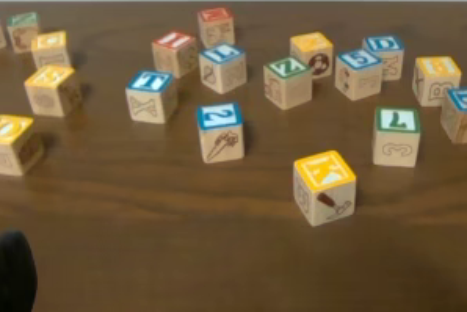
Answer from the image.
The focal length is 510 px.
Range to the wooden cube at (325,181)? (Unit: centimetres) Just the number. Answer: 30.4
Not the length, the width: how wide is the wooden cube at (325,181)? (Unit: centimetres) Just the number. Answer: 3.9
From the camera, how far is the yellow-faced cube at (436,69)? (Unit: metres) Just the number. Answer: 0.416
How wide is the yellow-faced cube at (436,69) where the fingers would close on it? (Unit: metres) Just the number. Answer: 0.037
